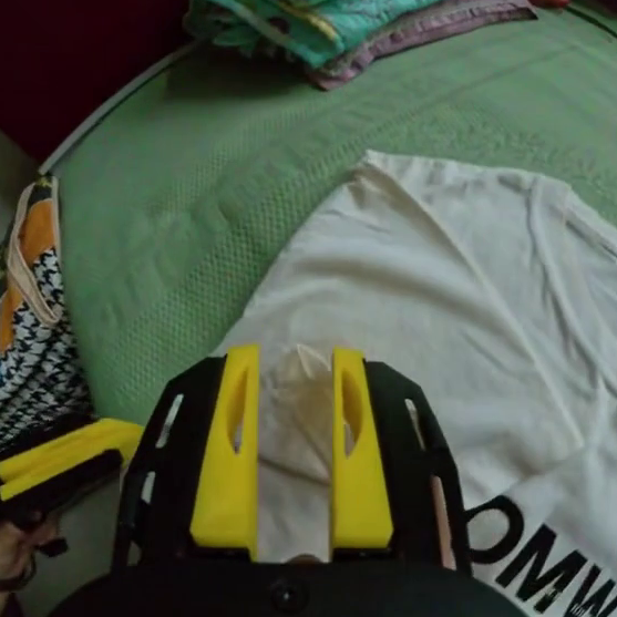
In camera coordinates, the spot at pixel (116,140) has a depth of 40.9 cm.
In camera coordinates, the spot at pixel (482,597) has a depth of 3.4 cm.
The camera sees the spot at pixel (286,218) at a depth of 24.2 cm.
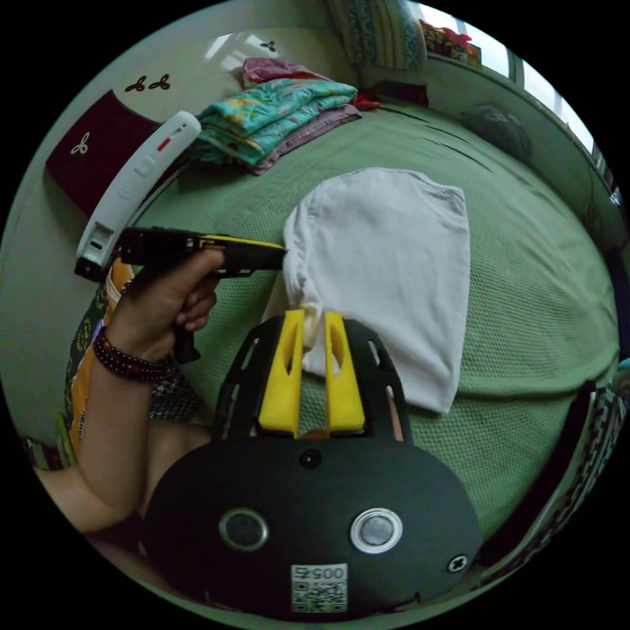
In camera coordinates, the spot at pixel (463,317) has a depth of 18.0 cm.
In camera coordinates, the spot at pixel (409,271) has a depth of 20.1 cm.
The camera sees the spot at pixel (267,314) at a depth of 22.5 cm.
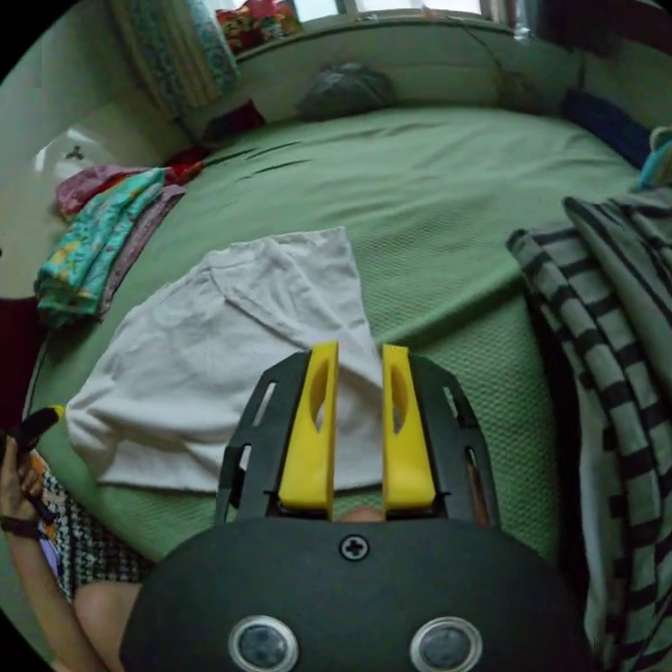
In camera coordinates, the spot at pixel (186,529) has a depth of 20.9 cm.
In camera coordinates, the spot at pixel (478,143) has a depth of 46.5 cm.
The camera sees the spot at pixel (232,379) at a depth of 27.5 cm.
